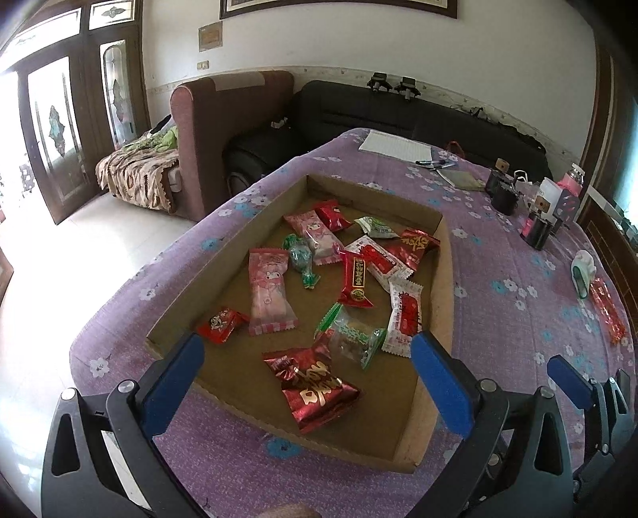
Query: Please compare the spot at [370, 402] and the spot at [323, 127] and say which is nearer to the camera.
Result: spot at [370, 402]
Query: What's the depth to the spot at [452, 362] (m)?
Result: 0.08
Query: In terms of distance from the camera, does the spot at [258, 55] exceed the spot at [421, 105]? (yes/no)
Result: Yes.
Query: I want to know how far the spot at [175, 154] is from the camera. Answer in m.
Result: 1.43
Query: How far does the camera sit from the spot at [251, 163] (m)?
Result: 1.22
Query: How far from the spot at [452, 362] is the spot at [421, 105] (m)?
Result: 1.60
